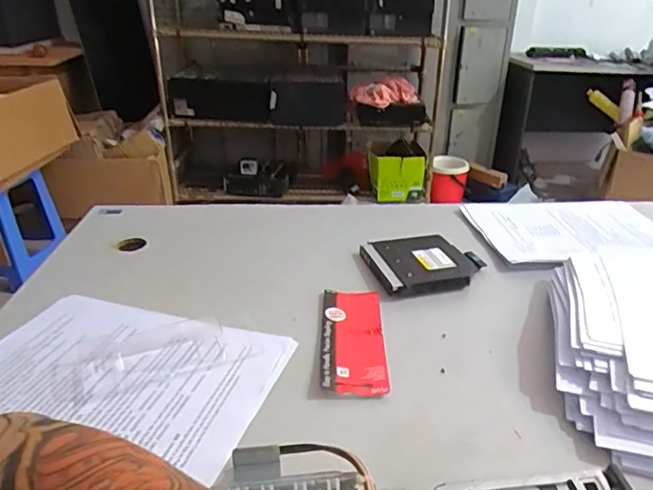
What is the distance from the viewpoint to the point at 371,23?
235.9 centimetres

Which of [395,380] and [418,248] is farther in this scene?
[418,248]

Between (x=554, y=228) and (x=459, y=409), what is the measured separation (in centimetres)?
46.0

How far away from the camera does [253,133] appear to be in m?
2.894

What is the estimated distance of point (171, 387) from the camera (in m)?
0.516

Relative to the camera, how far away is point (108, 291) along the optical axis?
0.742 meters

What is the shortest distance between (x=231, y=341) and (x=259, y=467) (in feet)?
0.838

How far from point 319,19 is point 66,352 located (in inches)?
87.97

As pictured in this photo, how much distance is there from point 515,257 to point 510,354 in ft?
0.677

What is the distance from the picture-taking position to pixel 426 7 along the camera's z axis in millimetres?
2477

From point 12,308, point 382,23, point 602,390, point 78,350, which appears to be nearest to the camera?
point 602,390

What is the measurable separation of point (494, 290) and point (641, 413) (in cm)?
25.9

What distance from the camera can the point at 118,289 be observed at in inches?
29.43

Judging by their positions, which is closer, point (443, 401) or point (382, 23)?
point (443, 401)

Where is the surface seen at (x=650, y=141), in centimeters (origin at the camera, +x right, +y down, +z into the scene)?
(160.6, -51.1, 243.3)

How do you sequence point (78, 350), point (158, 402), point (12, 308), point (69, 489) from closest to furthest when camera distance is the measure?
point (69, 489)
point (158, 402)
point (78, 350)
point (12, 308)

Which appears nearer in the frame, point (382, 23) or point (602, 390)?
point (602, 390)

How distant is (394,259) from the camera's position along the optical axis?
27.74 inches

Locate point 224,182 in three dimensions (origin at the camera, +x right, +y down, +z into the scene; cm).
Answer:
(-56.2, -34.9, 288.8)

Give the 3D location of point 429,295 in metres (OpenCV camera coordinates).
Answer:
(0.132, 0.065, 0.644)

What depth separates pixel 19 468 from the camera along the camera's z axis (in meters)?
0.253

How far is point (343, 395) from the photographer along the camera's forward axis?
0.497 m

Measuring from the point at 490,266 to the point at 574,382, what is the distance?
0.847 ft
